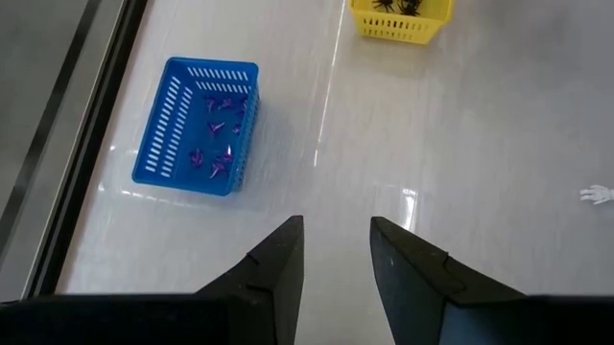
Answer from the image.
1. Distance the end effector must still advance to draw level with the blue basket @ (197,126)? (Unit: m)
Roughly 0.297 m.
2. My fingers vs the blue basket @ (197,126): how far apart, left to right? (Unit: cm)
15.5 cm left.
